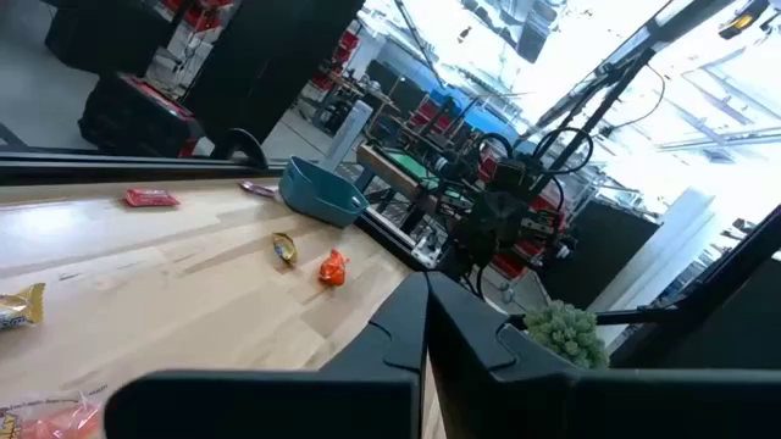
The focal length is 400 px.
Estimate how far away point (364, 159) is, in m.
1.892
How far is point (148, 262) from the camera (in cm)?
34.7
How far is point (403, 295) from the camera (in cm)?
8.9
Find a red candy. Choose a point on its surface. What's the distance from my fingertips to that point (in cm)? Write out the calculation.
Where the fingertips would meet: at (429, 292), depth ≈ 11.0 cm
Red candy: at (139, 196), depth ≈ 40.7 cm
Forward = object depth − fingertip depth = 40.7 − 11.0 = 29.7 cm
Right of the fingertips ≈ -27.3 cm
Down from the fingertips ≈ -4.6 cm
Distance = √(forward² + right² + down²) = √(29.7² + (-27.3)² + (-4.6)²) = 40.6 cm
